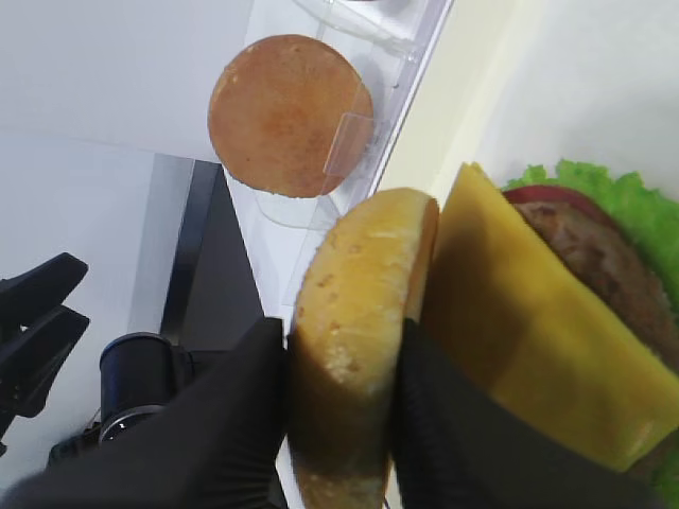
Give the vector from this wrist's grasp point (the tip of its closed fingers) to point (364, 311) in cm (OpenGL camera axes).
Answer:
(0.5, 1.0, 1.4)

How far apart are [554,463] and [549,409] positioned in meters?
0.06

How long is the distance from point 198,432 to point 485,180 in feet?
0.36

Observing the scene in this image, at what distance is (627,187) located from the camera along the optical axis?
0.14m

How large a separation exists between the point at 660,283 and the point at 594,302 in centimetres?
2.0

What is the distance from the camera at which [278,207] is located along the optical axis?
33.0 centimetres

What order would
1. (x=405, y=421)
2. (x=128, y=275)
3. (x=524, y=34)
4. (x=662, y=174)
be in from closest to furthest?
(x=405, y=421) → (x=662, y=174) → (x=524, y=34) → (x=128, y=275)

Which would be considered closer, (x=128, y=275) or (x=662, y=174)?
(x=662, y=174)

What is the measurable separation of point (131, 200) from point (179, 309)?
0.55 metres

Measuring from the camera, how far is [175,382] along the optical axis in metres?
0.42

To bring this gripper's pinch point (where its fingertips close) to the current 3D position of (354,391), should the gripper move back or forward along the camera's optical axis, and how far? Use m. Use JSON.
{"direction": "back", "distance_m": 0.018}

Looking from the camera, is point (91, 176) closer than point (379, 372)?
No

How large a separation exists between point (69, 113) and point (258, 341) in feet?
2.22

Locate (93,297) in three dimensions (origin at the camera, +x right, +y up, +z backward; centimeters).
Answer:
(-69.4, -16.4, -145.7)

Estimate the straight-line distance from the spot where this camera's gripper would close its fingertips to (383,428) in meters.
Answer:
0.02

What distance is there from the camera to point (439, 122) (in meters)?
0.24

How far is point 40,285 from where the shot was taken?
38.1 centimetres

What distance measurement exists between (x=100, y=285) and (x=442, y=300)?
146.5cm

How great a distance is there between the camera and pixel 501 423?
75 millimetres

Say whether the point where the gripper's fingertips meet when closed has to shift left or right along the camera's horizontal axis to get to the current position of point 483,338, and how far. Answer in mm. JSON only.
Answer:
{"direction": "right", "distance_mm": 39}

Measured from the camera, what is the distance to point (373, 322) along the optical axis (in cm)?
10.7

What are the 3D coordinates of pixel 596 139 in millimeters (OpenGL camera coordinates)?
(85, 33, -175)

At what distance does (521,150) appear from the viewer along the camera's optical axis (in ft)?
0.68

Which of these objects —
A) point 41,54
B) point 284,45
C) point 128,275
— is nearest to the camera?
point 284,45

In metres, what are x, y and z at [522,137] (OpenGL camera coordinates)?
(0.072, 0.040, -0.207)

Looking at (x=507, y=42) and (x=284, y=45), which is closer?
(x=507, y=42)

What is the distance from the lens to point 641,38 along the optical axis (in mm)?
165
